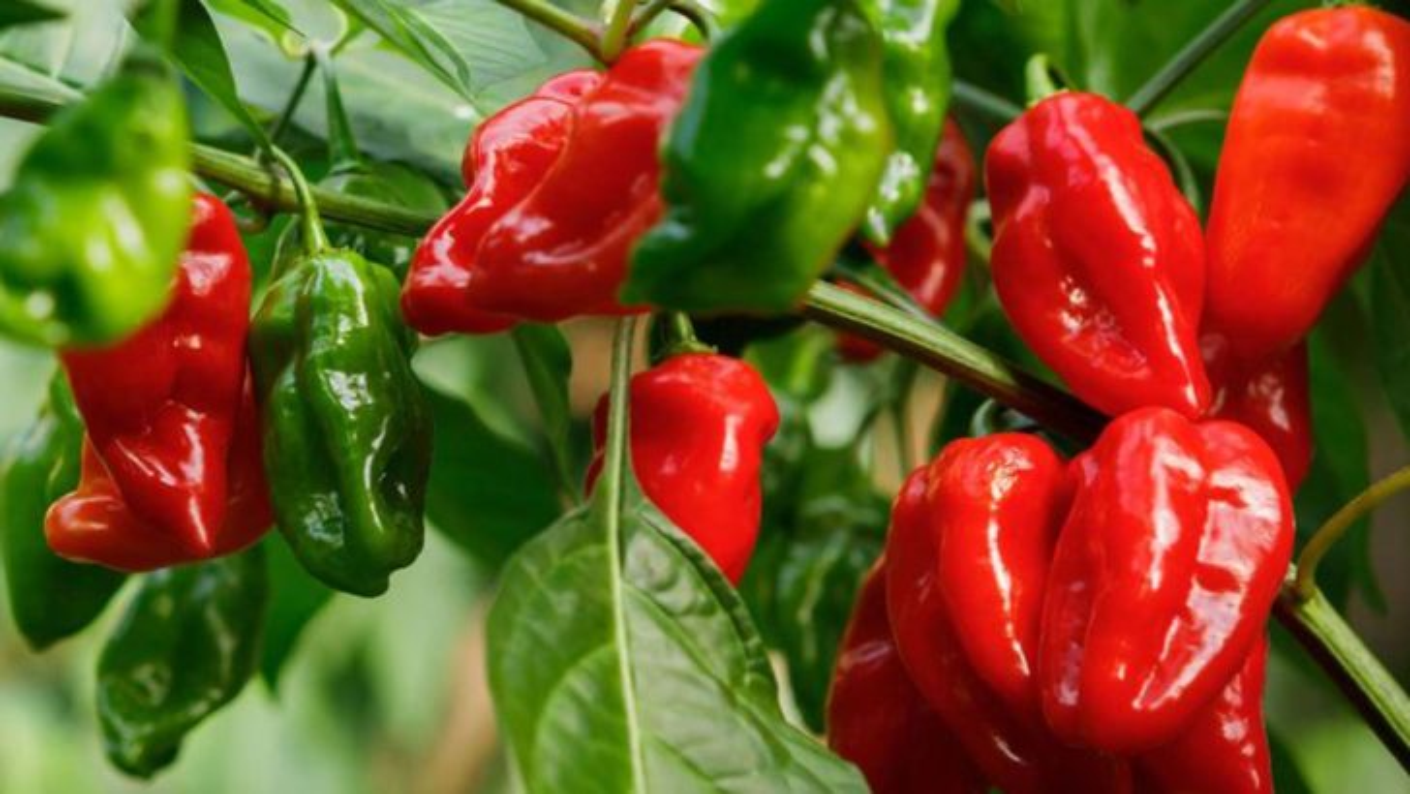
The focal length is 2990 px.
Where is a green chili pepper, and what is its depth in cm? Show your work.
Position in the image: (339, 415)
Edge pixels: (289, 163), (363, 593)
Apparent span = sqrt((363 - 289)^2 + (593 - 163)^2) = 436 px
Real span ≈ 6.3 cm
Distance from the camera = focal length * real span / apparent span = 2990 * 6.3 / 436 = 43.2 cm
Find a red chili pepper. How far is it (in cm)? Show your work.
Position in the image: (175, 392)
Edge pixels: (152, 527), (214, 198)
Apparent span = sqrt((214 - 152)^2 + (527 - 198)^2) = 335 px
Real span ≈ 4.8 cm
Distance from the camera = focal length * real span / apparent span = 2990 * 4.8 / 335 = 42.8 cm
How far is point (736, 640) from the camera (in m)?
0.418
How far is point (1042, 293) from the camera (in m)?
0.454
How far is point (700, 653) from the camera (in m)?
0.417
